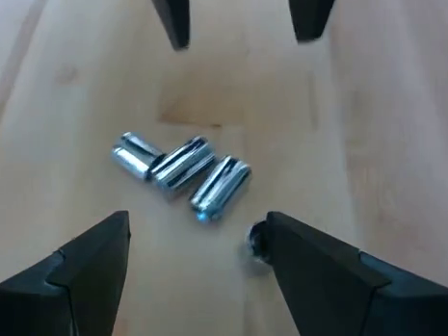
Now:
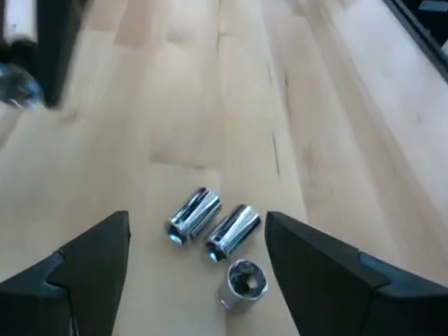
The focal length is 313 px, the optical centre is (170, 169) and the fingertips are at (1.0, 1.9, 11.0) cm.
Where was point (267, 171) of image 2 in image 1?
[300, 126]
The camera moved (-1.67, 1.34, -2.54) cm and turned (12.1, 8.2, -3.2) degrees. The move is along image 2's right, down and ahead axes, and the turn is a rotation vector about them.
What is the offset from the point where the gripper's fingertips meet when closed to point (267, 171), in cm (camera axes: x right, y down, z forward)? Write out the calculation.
In image 1: (300, 126)
Lens distortion: small
Without the rotation = (300, 126) rotated by (-12.1, -8.2, 3.2) degrees = (250, 199)
Parallax in y = 199 - 171 = 28 px
Pixels from centre = 199 - 169 = 30 px
Depth = (focal length * move down - pixels from centre * move ahead) / parallax = (313 * 1.34 - 30 * (-2.54)) / 28 = (419.42 - (-76.2)) / 28 = 495.62 / 28 = 17.7 cm
Right of the camera = (x - centre x) * depth / focal length = (267 - 170) * 17.7 / 313 = 5.5 cm
Down from the camera = (y - centre y) * depth / focal length = (171 - 169) * 17.7 / 313 = 0.1 cm
From the fingertips = (right, down, depth) - fingertips = (5.5, 0.1, 17.7) - (1.0, 1.9, 11.0) = (4.5, -1.8, 6.7) cm
Between the fingers? no
